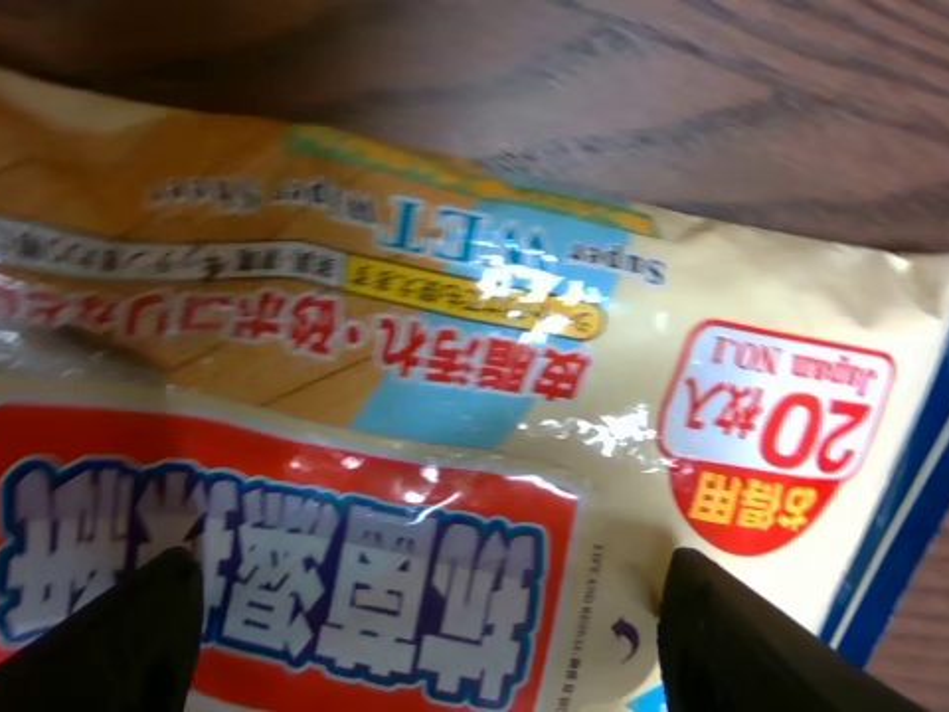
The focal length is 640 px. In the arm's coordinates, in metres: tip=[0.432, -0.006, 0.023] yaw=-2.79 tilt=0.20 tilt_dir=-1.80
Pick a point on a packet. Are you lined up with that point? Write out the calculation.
Packet: at (728, 384)
Where the gripper would land: (415, 585)
Error right in the image ≈ 0.048 m
Error up in the image ≈ 0.028 m
Image right, in the arm's axes = (cos(yaw), sin(yaw)) = (cos(-2.79), sin(-2.79)) = (-0.939, -0.344)
Image up, in the arm's axes = (-sin(yaw), cos(yaw)) = (0.344, -0.939)
Move = error right × image right + error up × image up = 0.048 × (-0.939, -0.344) + 0.028 × (0.344, -0.939) = (-0.035, -0.043) m
New position = tip + move = (0.432, -0.006) + (-0.035, -0.043) = (0.397, -0.049) m
Distance to move = √((-0.035)² + (-0.043)²) = 0.055 m
Lined up (within 0.02 m)? 0.055 ≥ 0.02, so no
